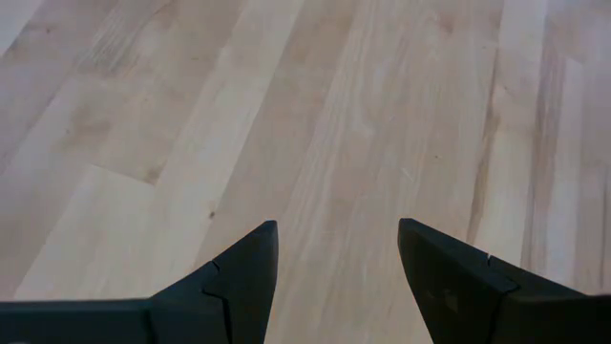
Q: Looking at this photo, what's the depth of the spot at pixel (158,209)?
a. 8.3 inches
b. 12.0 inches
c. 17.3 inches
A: a.
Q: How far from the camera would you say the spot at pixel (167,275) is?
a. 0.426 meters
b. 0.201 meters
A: b.
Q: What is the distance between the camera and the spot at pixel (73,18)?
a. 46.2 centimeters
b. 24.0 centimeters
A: b.
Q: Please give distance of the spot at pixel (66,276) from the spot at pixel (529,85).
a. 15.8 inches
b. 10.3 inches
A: a.
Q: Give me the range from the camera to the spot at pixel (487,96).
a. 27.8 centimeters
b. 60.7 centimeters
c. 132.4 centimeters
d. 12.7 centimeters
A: a.
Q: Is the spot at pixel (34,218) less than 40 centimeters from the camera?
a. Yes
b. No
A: a.
